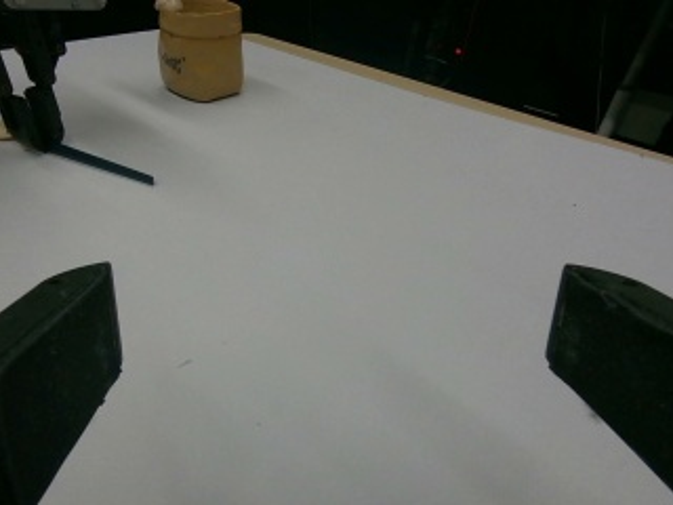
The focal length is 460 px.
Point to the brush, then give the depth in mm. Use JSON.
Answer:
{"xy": [106, 167], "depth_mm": 307}

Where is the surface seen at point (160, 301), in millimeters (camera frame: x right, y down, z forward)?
(-84, 24, 211)

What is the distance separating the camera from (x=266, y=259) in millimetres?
244

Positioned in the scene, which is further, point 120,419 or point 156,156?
point 156,156

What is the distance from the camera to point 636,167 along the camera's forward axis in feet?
1.242

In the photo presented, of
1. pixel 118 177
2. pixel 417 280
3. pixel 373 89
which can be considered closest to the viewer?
pixel 417 280

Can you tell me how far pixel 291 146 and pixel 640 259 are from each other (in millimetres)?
243

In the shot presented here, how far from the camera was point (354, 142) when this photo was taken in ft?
1.246

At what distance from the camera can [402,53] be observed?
1.733 meters

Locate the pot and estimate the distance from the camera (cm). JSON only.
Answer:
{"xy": [200, 47], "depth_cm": 38.8}

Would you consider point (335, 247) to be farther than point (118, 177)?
No

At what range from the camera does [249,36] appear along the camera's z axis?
0.666 m

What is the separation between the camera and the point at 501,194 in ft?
1.065

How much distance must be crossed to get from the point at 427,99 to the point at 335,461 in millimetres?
410

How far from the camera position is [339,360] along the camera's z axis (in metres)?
0.194

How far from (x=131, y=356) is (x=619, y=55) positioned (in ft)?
5.806

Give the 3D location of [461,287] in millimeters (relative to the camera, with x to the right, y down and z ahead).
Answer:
(63, 18, 240)

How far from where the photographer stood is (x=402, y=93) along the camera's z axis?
19.50 inches

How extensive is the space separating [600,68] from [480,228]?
1612 millimetres
